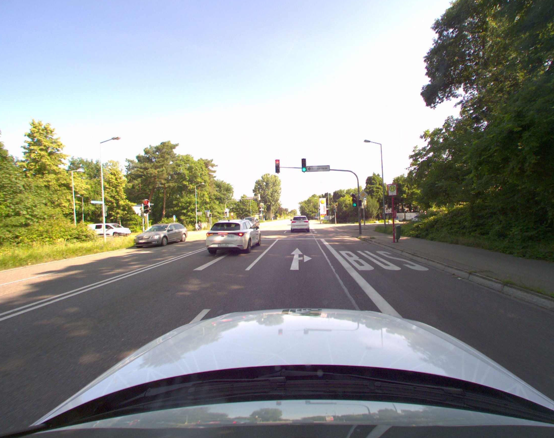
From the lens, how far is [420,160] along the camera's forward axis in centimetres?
2860

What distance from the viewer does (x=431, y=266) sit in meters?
7.19

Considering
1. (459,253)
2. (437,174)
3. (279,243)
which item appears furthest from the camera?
(437,174)

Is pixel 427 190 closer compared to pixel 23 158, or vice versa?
pixel 427 190

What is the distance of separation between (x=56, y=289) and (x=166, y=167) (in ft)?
147

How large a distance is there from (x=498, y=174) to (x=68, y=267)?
51.2ft

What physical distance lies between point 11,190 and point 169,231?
29.8 ft

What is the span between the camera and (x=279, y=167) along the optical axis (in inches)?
817

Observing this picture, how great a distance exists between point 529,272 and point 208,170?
59.1 meters

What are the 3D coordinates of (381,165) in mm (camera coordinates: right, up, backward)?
(9928, 4920, -22207)

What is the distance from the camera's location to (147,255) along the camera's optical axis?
1158 cm

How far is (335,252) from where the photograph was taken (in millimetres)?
10116

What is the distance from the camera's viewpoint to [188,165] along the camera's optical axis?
48.5m

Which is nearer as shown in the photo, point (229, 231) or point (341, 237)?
point (229, 231)

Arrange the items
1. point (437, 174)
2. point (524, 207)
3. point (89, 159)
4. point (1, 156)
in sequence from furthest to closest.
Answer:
1. point (89, 159)
2. point (1, 156)
3. point (437, 174)
4. point (524, 207)

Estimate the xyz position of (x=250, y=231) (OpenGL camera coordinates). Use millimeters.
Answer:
(-1112, -551, -11065)

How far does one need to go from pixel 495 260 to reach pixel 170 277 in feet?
30.3

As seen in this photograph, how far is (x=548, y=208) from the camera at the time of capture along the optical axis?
7.53m

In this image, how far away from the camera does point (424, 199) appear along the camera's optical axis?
26.5 m

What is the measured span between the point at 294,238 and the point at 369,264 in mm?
9590

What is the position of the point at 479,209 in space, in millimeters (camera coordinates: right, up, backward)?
(11187, 533, -12600)

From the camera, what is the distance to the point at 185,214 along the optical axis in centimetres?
4889

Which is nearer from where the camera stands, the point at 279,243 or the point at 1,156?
the point at 279,243
